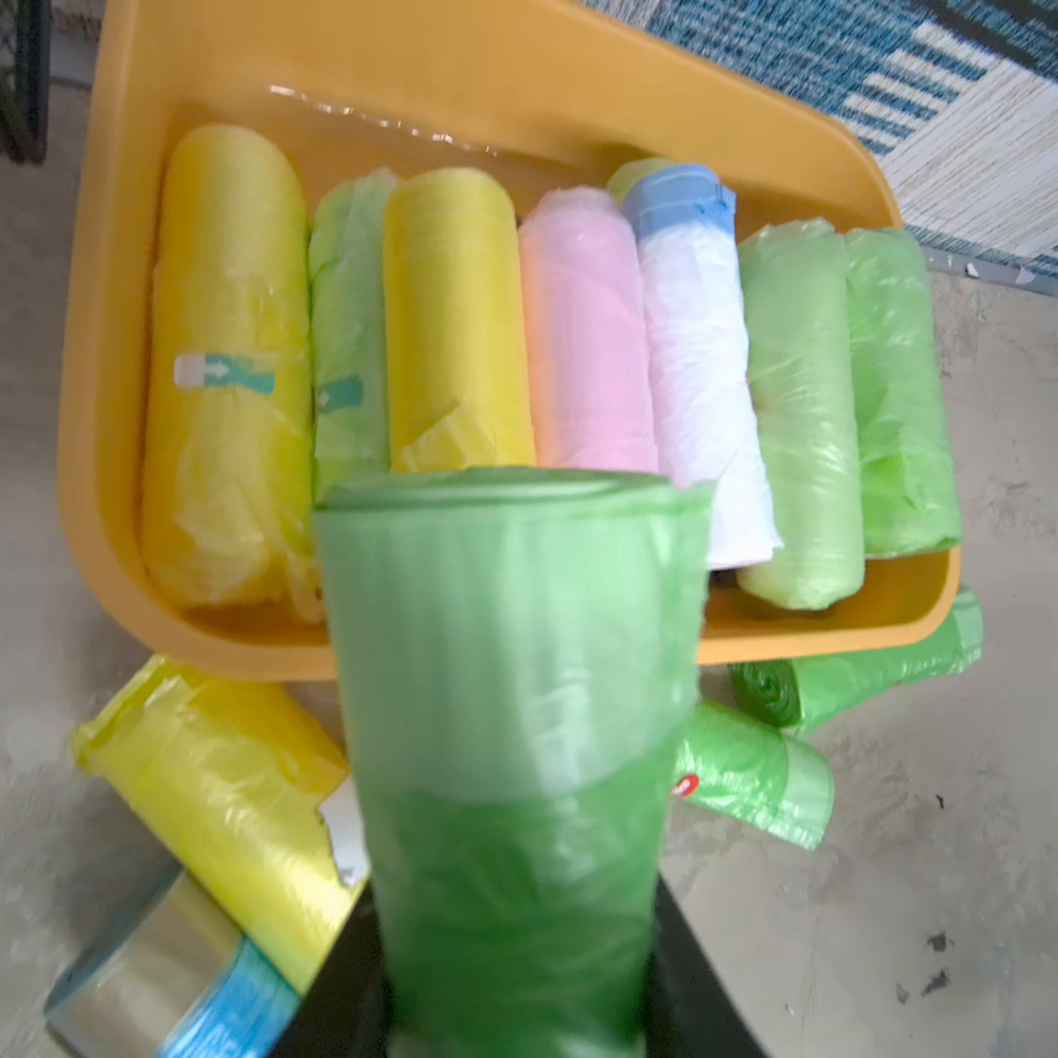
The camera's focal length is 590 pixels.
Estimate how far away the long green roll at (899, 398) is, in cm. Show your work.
Actual span ≈ 13.4 cm
Edges: (883, 229), (915, 553)
Apparent span = √((915 - 883)² + (553 - 229)²) = 326 px
Depth = focal length × actual span / apparent span = 590 × 13.4 / 326 = 24.3 cm
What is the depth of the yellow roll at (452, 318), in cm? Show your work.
Actual span ≈ 4.1 cm
Edges: (387, 323), (522, 314)
Apparent span = √((522 - 387)² + (323 - 314)²) = 135 px
Depth = focal length × actual span / apparent span = 590 × 4.1 / 135 = 17.9 cm
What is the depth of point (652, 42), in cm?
25.1
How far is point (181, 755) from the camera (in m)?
0.162
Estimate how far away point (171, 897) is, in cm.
16.2
